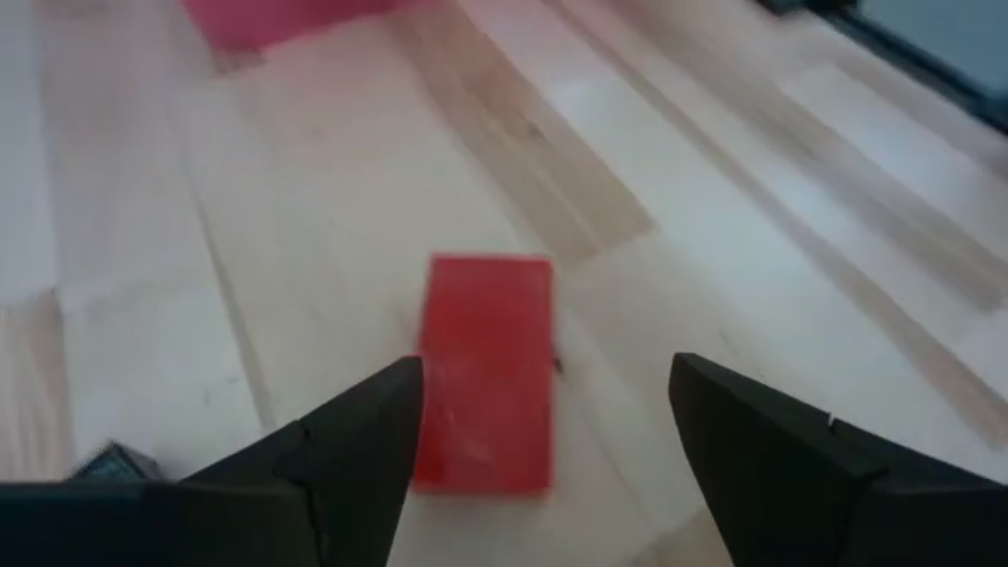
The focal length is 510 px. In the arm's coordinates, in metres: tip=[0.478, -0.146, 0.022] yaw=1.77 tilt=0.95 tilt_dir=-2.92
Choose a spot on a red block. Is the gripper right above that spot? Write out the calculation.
Red block: at (484, 375)
Where the gripper would land: (552, 406)
Error right in the image ≈ -0.017 m
Error up in the image ≈ 0.007 m
Image right, in the arm's axes = (cos(yaw), sin(yaw)) = (cos(1.77), sin(1.77)) = (-0.198, 0.980)
Image up, in the arm's axes = (-sin(yaw), cos(yaw)) = (-0.980, -0.198)
Move = error right * image right + error up * image up = -0.017 * (-0.198, 0.980) + 0.007 * (-0.980, -0.198) = (-0.003, -0.018) m
New position = tip + move = (0.478, -0.146) + (-0.003, -0.018) = (0.475, -0.164) m
Length of the move = sqrt((-0.003)^2 + (-0.018)^2) = 0.018 m
Lined up (within 0.02 m)? 0.018 < 0.02, so yes
